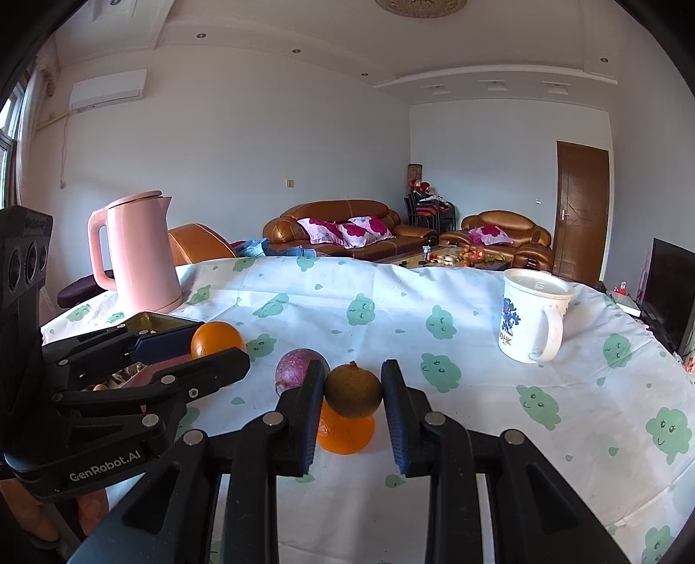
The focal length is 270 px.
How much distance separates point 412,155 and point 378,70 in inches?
70.05

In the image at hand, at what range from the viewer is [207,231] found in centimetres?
138.5

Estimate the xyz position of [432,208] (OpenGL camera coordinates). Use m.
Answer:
(1.258, 1.390, -3.798)

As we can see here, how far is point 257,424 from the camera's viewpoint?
0.245 ft

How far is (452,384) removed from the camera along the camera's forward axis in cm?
24.9

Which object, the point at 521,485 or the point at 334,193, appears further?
the point at 334,193

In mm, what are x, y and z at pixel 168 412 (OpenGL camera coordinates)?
(-72, -45, -80)

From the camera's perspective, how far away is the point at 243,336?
0.345m

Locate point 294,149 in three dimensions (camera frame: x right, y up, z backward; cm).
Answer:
(-65.9, 175.8, -273.4)

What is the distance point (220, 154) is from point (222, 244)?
1.540 meters

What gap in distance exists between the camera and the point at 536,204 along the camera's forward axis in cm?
305.8

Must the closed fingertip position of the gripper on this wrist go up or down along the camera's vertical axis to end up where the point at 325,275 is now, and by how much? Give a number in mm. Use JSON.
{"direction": "up", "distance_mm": 77}

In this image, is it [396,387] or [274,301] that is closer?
[396,387]

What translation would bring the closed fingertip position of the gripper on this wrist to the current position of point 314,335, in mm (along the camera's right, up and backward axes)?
(-49, -12, -221)

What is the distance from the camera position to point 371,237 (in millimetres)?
2910

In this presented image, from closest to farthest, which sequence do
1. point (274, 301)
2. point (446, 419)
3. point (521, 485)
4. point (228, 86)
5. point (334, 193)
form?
point (521, 485) → point (446, 419) → point (274, 301) → point (228, 86) → point (334, 193)

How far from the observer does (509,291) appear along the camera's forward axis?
275mm

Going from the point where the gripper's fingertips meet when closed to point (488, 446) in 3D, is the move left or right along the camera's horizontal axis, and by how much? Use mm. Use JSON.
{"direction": "right", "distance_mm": 41}

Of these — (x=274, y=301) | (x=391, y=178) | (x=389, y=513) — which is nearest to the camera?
(x=389, y=513)

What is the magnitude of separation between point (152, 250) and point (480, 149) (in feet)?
14.676

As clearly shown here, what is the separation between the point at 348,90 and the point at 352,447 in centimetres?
415.1

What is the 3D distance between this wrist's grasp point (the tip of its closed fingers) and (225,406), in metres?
0.164

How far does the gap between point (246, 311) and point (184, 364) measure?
33.2 centimetres

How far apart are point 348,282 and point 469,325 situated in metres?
0.205

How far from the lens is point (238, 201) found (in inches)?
96.97

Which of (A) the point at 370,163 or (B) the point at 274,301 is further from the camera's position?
(A) the point at 370,163

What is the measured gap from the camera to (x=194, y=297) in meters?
0.470
